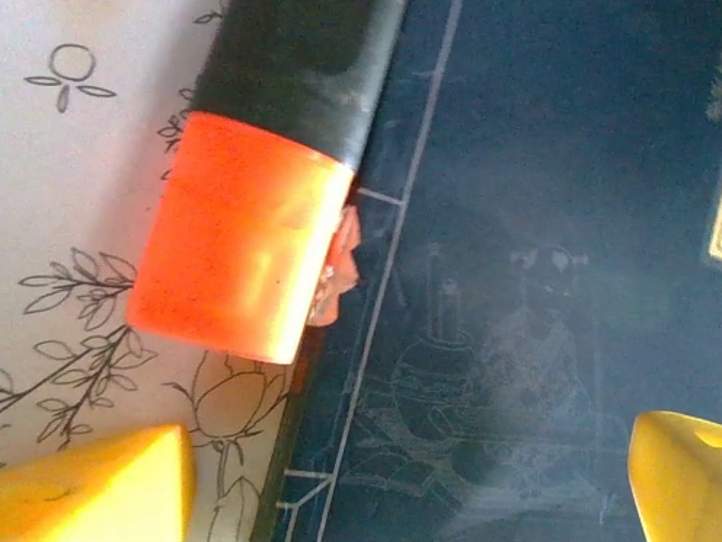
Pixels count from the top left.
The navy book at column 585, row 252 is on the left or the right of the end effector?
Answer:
right
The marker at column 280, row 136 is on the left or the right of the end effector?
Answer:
left
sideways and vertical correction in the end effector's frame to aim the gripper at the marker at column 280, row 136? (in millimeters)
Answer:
The gripper should go 19 millimeters to the left and 49 millimeters up.
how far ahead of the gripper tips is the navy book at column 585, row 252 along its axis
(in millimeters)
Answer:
It's 37 millimeters.
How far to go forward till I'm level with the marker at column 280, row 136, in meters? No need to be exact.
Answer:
That'd be 0.01 meters.
